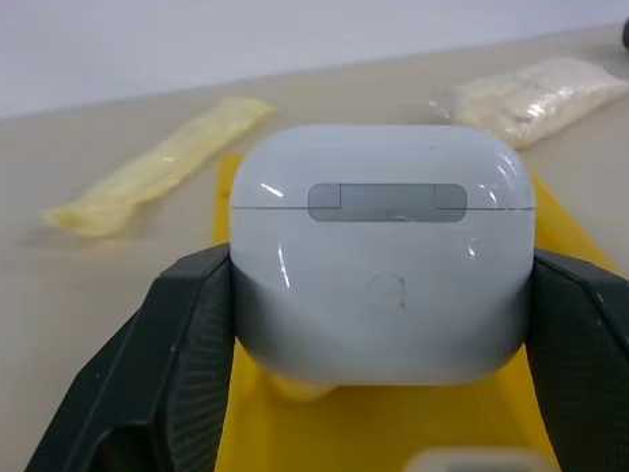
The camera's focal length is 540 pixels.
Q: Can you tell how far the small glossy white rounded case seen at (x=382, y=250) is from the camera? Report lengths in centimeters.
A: roughly 8.6 centimeters
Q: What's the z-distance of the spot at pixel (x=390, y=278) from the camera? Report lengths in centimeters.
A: roughly 8.6 centimeters
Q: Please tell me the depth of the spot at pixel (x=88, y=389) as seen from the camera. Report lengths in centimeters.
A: roughly 6.3 centimeters
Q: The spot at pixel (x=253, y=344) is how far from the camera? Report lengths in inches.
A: roughly 3.7 inches
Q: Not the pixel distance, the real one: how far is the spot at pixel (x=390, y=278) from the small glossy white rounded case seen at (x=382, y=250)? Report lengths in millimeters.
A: roughly 5 millimeters
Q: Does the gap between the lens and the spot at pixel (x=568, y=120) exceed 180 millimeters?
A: yes
